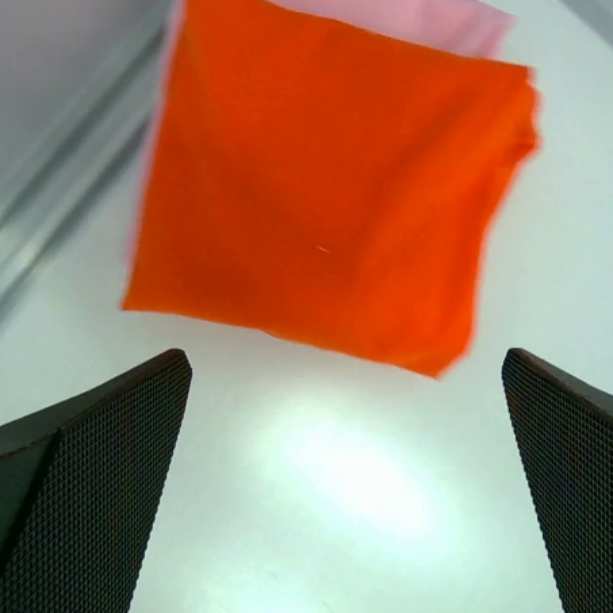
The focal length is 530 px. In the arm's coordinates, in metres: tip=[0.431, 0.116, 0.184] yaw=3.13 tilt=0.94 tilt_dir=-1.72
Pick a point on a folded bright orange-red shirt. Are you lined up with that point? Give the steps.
Folded bright orange-red shirt: pixel (321, 180)
Going straight down, the gripper lands at: (280, 345)
Gap right in the picture ≈ 0.012 m
Gap up in the picture ≈ 0.083 m
Picture right, in the arm's axes = (cos(yaw), sin(yaw)) = (cos(3.13), sin(3.13)) = (-1.000, 0.012)
Picture up, in the arm's axes = (-sin(yaw), cos(yaw)) = (-0.012, -1.000)
Move = gap right × picture right + gap up × picture up = 0.012 × (-1.000, 0.012) + 0.083 × (-0.012, -1.000) = (-0.013, -0.083) m
Goal = tip + move = (0.431, 0.116) + (-0.013, -0.083) = (0.418, 0.033) m
Distance to move = √((-0.013)² + (-0.083)²) = 0.084 m
Lined up (within 0.02 m)? 0.084 ≥ 0.02, so no
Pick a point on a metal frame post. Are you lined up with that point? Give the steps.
Metal frame post: pixel (10, 255)
Going straight down, the gripper lands at: (280, 345)
Gap right in the picture ≈ -0.163 m
Gap up in the picture ≈ 0.055 m
Picture right, in the arm's axes = (cos(yaw), sin(yaw)) = (cos(3.13), sin(3.13)) = (-1.000, 0.012)
Picture up, in the arm's axes = (-sin(yaw), cos(yaw)) = (-0.012, -1.000)
Move = gap right × picture right + gap up × picture up = -0.163 × (-1.000, 0.012) + 0.055 × (-0.012, -1.000) = (0.162, -0.057) m
Goal = tip + move = (0.431, 0.116) + (0.162, -0.057) = (0.593, 0.059) m
Distance to move = √(0.162² + (-0.057)²) = 0.172 m
Lined up (within 0.02 m)? 0.172 ≥ 0.02, so no
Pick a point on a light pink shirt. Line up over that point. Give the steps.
Light pink shirt: pixel (402, 4)
Going straight down, the gripper lands at: (280, 345)
Gap right in the picture ≈ 0.070 m
Gap up in the picture ≈ 0.209 m
Picture right, in the arm's axes = (cos(yaw), sin(yaw)) = (cos(3.13), sin(3.13)) = (-1.000, 0.012)
Picture up, in the arm's axes = (-sin(yaw), cos(yaw)) = (-0.012, -1.000)
Move = gap right × picture right + gap up × picture up = 0.070 × (-1.000, 0.012) + 0.209 × (-0.012, -1.000) = (-0.073, -0.208) m
Goal = tip + move = (0.431, 0.116) + (-0.073, -0.208) = (0.358, -0.092) m
Distance to move = √((-0.073)² + (-0.208)²) = 0.220 m
Lined up before the move (within 0.02 m)? 0.220 ≥ 0.02, so no
